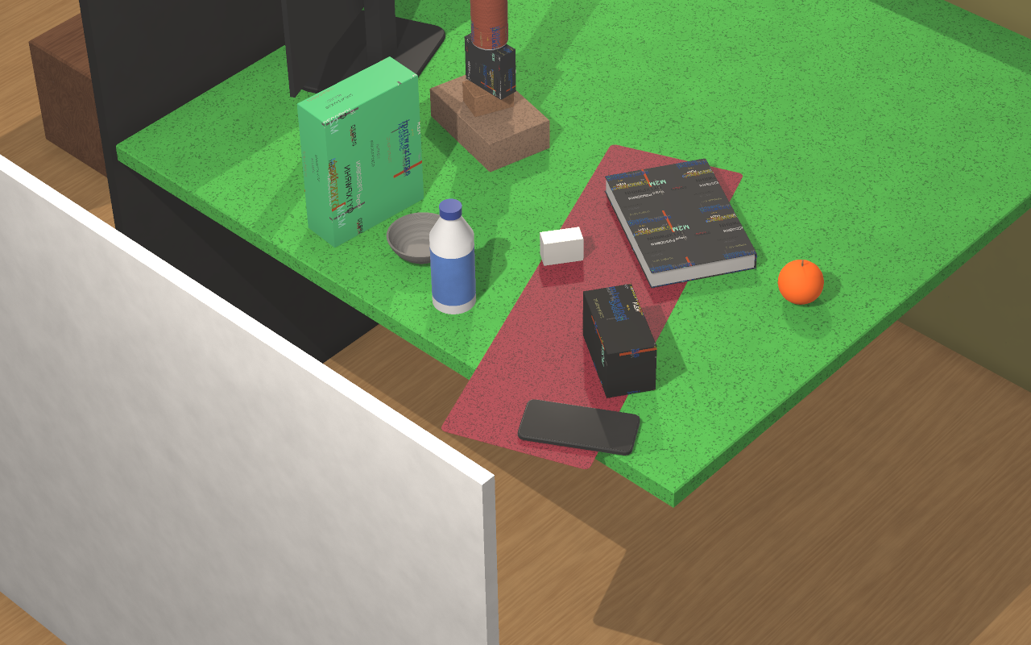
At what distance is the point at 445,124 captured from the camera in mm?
3538

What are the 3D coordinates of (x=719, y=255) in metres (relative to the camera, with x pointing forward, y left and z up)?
(3.279, -0.280, 0.091)

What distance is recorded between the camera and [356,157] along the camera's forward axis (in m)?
3.281

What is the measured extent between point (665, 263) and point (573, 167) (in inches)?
11.03

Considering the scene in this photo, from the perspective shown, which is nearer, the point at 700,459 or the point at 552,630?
the point at 700,459

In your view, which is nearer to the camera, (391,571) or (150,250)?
(391,571)

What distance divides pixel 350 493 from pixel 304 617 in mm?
324

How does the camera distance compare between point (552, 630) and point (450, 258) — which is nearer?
point (450, 258)

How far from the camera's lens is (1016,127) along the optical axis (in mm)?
3533

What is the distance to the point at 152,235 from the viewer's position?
3.685m

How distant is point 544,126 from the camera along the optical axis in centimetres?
347.8

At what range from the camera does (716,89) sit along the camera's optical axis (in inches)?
142.27

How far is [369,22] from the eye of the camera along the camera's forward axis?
11.809 feet

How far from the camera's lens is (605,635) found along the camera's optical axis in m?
3.705

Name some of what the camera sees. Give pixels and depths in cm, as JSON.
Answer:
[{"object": "phone", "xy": [579, 427], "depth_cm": 305.8}, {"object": "book", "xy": [680, 222], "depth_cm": 333.4}]

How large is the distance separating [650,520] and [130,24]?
1.165 m

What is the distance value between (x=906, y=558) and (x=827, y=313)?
0.733 meters

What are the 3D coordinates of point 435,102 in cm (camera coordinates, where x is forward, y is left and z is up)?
(354.1, 11.9, 32.5)
